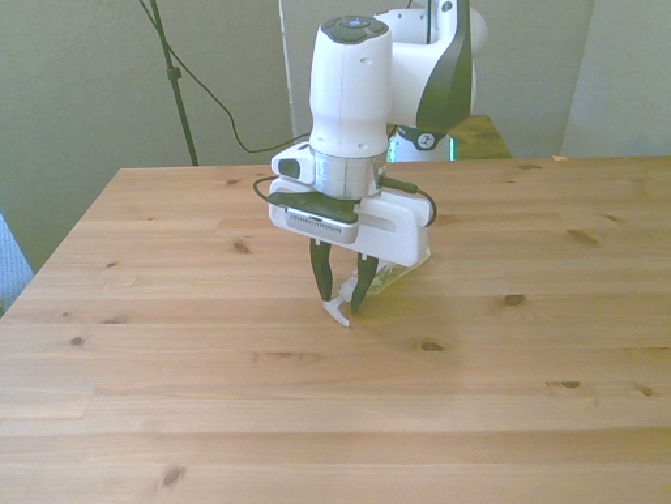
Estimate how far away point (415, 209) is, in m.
0.559
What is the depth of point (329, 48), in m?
0.497
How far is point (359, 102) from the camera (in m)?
0.509
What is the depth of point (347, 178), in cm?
54.5
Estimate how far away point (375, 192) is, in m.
0.575
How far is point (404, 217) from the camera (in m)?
0.555
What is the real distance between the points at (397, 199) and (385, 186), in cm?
1.9
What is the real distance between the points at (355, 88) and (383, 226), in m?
0.160
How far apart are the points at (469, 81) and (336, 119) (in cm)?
16.2
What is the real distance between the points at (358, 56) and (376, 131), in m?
0.082
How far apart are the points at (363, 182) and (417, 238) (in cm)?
8.6
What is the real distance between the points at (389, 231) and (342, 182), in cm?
7.9
